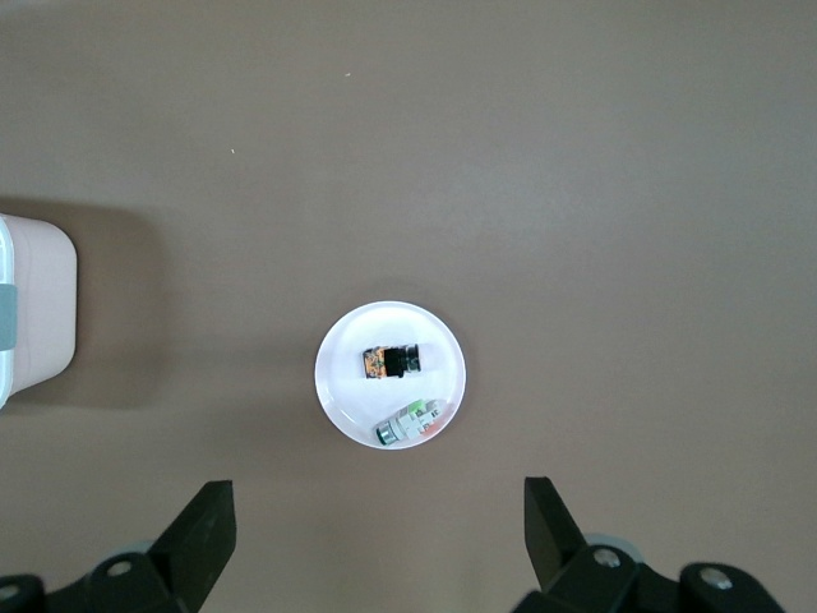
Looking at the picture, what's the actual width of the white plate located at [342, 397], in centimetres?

18.7 centimetres

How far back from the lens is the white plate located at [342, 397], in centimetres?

62.3 centimetres

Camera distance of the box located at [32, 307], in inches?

20.4 inches

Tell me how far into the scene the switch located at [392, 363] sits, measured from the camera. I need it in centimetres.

58.8 centimetres

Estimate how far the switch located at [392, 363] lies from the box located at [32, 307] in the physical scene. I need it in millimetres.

390 millimetres

